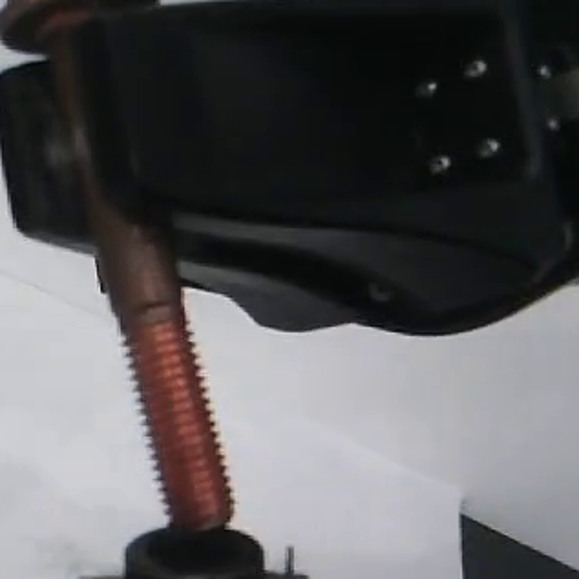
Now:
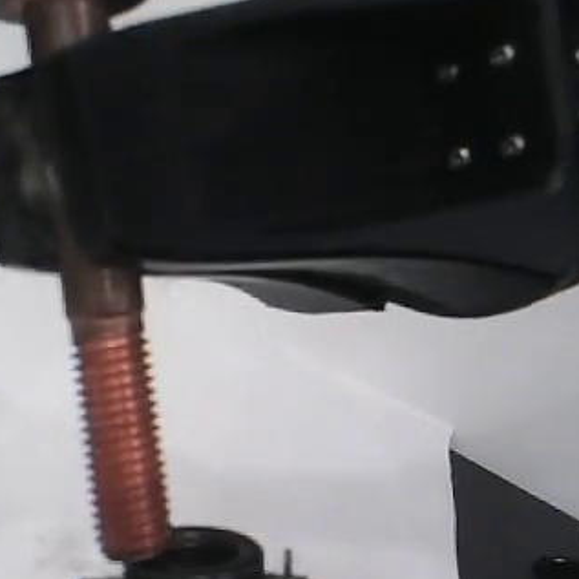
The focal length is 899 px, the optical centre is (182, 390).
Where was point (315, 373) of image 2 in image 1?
[321, 444]
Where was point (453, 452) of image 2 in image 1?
[464, 516]
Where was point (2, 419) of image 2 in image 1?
[5, 518]
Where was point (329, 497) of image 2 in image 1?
[333, 573]
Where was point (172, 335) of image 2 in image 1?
hidden
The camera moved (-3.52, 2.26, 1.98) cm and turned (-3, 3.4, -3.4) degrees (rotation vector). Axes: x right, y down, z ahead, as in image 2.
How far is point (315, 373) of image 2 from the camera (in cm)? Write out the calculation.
Same point in image 1: (321, 444)
Lens distortion: small
Without the rotation = (321, 444) rotated by (3, -3.4, 3.4) degrees = (265, 403)
Disparity in x = 265 - 315 = -50 px
Pixels from centre = 265 - 182 = 83 px
Depth = (focal length * move right - pixels from centre * move ahead) / disparity = (899 * (-3.52) - 83 * 1.98) / (-50) = (-3164.48 - 164.34) / (-50) = -3328.82 / (-50) = 66.6 cm
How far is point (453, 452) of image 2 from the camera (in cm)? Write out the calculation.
Same point in image 1: (464, 516)
Lens distortion: small
Without the rotation = (464, 516) rotated by (3, -3.4, 3.4) degrees = (398, 481)
Disparity in x = 398 - 453 = -55 px
Pixels from centre = 398 - 182 = 216 px
Depth = (focal length * move right - pixels from centre * move ahead) / disparity = (899 * (-3.52) - 216 * 1.98) / (-55) = (-3164.48 - 427.68) / (-55) = -3592.16 / (-55) = 65.3 cm
